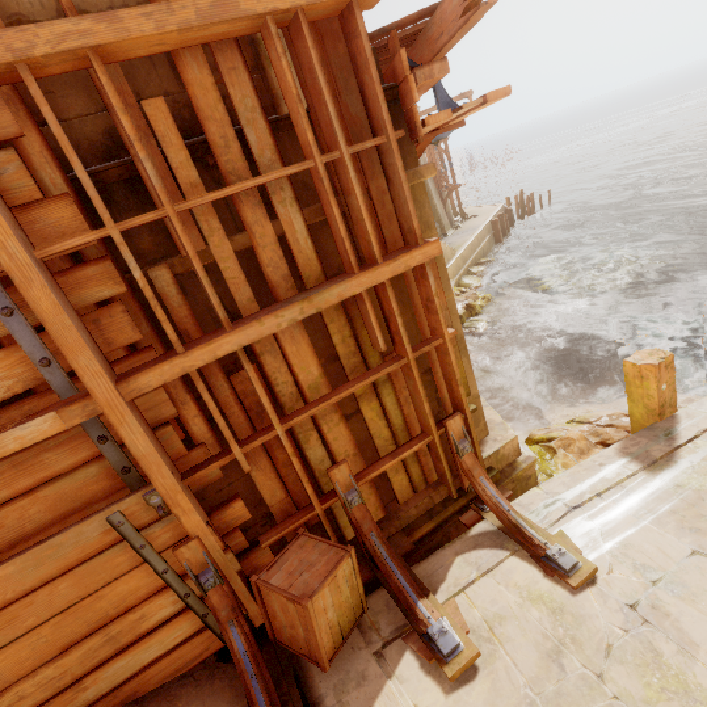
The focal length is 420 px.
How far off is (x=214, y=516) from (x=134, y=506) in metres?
0.71

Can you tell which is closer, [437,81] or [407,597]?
[407,597]

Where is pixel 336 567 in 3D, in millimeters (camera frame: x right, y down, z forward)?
(-121, 1596, 3085)

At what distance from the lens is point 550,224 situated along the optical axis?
28.8m

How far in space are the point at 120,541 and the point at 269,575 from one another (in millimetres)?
1072

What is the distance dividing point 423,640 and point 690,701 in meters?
1.68

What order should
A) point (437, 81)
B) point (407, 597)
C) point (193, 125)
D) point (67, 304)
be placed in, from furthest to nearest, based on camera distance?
point (437, 81), point (407, 597), point (193, 125), point (67, 304)

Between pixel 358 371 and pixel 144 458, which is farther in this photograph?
pixel 358 371

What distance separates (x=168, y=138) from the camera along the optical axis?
2866 millimetres

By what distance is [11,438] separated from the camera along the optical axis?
260 cm

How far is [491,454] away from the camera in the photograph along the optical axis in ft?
14.9

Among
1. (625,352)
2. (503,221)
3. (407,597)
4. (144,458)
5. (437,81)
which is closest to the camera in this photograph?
(144,458)

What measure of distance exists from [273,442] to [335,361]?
2.92ft

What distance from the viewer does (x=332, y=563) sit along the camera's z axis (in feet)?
10.3

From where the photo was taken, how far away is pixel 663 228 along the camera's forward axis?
20367 mm

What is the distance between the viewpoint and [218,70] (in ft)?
9.68

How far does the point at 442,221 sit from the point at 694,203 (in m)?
13.5

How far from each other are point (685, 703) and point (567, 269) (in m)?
18.6

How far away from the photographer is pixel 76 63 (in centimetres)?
253

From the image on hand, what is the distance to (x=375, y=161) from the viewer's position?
11.5 ft

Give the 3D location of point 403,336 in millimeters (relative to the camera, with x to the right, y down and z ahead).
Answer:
(443, -143, 3650)

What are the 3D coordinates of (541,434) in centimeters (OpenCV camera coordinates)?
(312, 136, 679)

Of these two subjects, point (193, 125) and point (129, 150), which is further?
point (193, 125)
